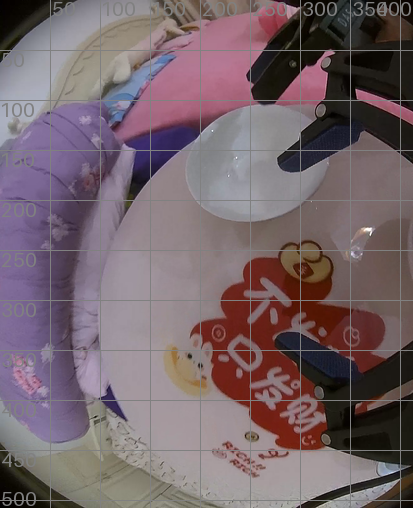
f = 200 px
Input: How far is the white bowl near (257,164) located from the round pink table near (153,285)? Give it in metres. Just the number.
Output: 0.192
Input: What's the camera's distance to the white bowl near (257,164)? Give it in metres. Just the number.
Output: 0.178
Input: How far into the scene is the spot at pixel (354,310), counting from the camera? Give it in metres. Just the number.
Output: 0.157
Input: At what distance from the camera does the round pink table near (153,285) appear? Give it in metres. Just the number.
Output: 0.256
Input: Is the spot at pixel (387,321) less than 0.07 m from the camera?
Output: No
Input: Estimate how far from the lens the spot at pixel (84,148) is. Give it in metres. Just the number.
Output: 0.364
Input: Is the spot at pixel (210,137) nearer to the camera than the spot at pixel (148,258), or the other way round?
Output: spot at pixel (210,137)
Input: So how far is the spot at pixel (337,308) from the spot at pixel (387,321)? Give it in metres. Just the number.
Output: 0.057
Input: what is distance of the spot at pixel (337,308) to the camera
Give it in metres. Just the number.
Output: 0.164
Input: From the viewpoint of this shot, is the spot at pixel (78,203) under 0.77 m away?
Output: Yes
